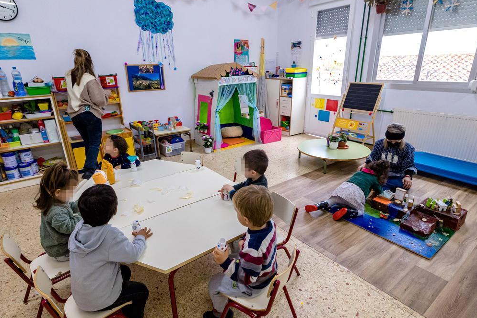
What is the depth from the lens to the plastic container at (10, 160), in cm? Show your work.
Edges: (8, 152), (12, 168)
Physical span across the view: about 23.2 cm
Span in the image = sqrt((12 - 8)^2 + (168 - 152)^2) = 16 px
Focal length: about 270 px
Distance = focal length * physical span / span in the image = 270 * 23.2 / 16 = 391.5 cm
